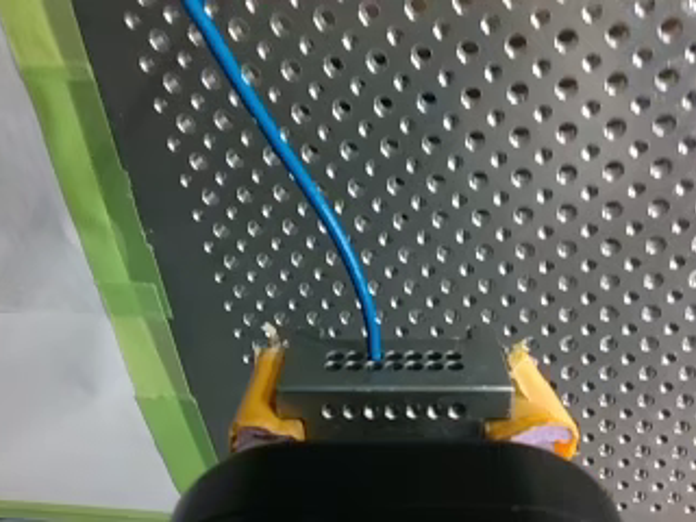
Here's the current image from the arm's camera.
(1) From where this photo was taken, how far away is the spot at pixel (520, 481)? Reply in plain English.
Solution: It's about 8.1 cm away.
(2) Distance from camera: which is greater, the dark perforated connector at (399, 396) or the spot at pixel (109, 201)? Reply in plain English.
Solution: I'd go with the spot at pixel (109, 201).
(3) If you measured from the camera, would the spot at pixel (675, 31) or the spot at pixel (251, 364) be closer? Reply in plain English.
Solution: It looks like the spot at pixel (675, 31) is nearer.
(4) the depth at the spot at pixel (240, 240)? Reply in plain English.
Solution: It's 36.0 cm away.
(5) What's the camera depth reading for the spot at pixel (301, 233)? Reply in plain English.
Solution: 34.8 cm.
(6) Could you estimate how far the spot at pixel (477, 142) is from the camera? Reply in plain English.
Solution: I'd say 30.3 cm.
